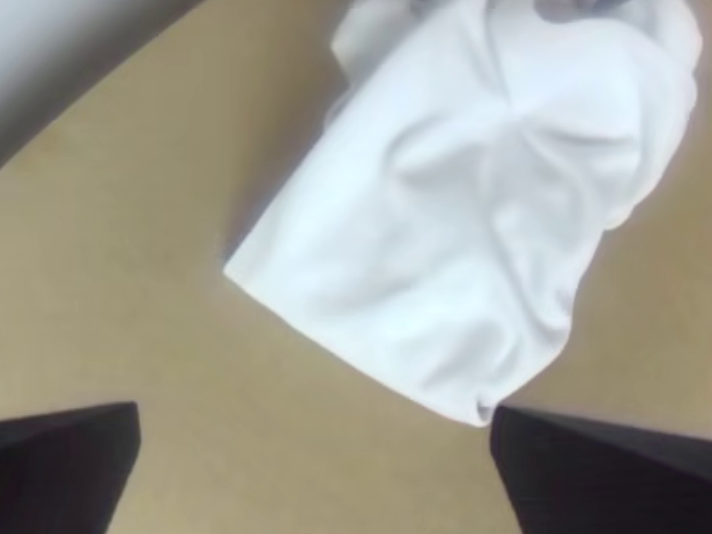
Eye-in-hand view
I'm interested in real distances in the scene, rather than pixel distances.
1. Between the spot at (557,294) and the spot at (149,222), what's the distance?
243 millimeters
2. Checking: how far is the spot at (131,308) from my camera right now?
330 millimeters
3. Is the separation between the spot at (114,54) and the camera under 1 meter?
Yes
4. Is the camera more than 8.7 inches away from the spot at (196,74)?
Yes
